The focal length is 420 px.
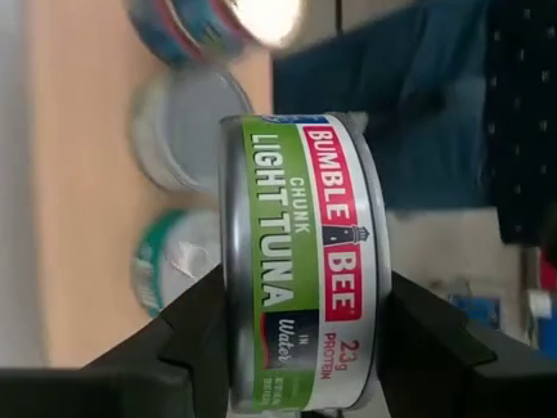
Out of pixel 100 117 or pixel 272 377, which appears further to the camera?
pixel 100 117

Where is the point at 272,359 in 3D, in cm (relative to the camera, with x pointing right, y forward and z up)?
(-0.1, 8.4, -3.0)

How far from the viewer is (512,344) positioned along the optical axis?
65mm

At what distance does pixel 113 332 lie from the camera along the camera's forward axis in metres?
0.252

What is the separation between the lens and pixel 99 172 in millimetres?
247

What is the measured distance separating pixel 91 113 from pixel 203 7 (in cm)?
9.0

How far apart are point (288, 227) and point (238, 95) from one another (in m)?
0.225

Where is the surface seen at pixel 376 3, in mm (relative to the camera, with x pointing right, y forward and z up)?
(586, 2532, 1239)

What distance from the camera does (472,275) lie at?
10.517 ft

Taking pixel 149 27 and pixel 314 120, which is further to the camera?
pixel 149 27

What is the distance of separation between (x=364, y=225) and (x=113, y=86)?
22.1 centimetres

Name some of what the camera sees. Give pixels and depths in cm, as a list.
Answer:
- green-labelled tuna tin (297, 255): 8.3 cm

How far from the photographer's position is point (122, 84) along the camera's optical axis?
25.9cm

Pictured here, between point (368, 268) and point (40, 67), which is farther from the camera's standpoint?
point (40, 67)

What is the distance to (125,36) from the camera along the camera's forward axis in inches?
10.26

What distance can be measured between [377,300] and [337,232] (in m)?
0.017

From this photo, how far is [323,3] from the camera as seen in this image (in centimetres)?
209.9

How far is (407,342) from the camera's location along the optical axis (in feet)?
0.256
